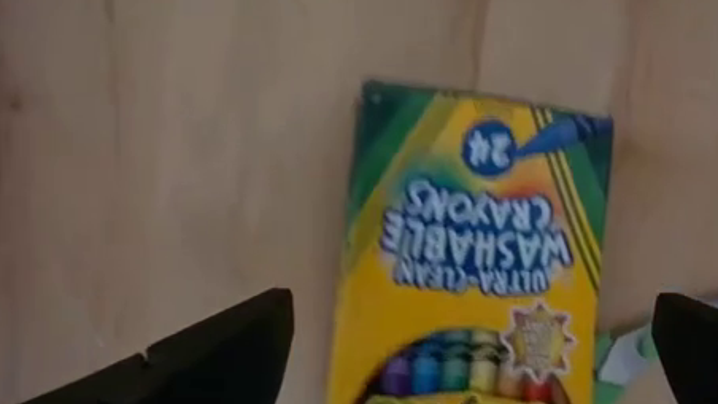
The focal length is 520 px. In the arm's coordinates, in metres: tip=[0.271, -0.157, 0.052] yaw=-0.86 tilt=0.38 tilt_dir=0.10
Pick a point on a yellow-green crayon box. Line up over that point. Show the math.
Yellow-green crayon box: at (459, 379)
Spot straight below the gripper: (439, 290)
Error right in the image ≈ 0.006 m
Error up in the image ≈ -0.026 m
Image right, in the arm's axes = (cos(yaw), sin(yaw)) = (cos(-0.86), sin(-0.86)) = (0.652, -0.758)
Image up, in the arm's axes = (-sin(yaw), cos(yaw)) = (0.758, 0.652)
Move = error right * image right + error up * image up = 0.006 * (0.652, -0.758) + (-0.026) * (0.758, 0.652) = (-0.016, -0.021) m
New position = tip + move = (0.271, -0.157) + (-0.016, -0.021) = (0.255, -0.178) m
Length of the move = sqrt((-0.016)^2 + (-0.021)^2) = 0.026 m
Lined up before the move (within 0.02 m)? 0.026 >= 0.02, so no
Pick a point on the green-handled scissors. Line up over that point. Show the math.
Green-handled scissors: at (626, 350)
Spot straight below the gripper: (439, 290)
Error right in the image ≈ 0.083 m
Error up in the image ≈ -0.033 m
Image right, in the arm's axes = (cos(yaw), sin(yaw)) = (cos(-0.86), sin(-0.86)) = (0.652, -0.758)
Image up, in the arm's axes = (-sin(yaw), cos(yaw)) = (0.758, 0.652)
Move = error right * image right + error up * image up = 0.083 * (0.652, -0.758) + (-0.033) * (0.758, 0.652) = (0.029, -0.084) m
New position = tip + move = (0.271, -0.157) + (0.029, -0.084) = (0.300, -0.241) m
Length of the move = sqrt(0.029^2 + (-0.084)^2) = 0.089 m
Lined up before the move (within 0.02 m)? 0.089 >= 0.02, so no
